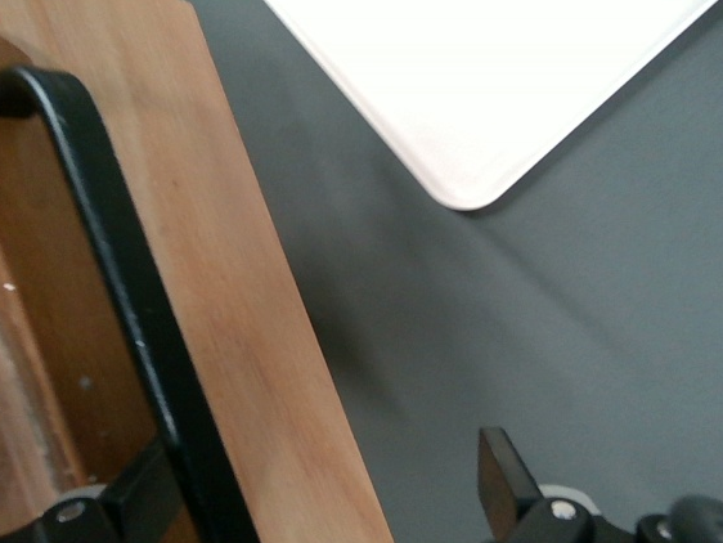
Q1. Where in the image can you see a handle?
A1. (121,252)

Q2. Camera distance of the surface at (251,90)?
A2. 41.0cm.

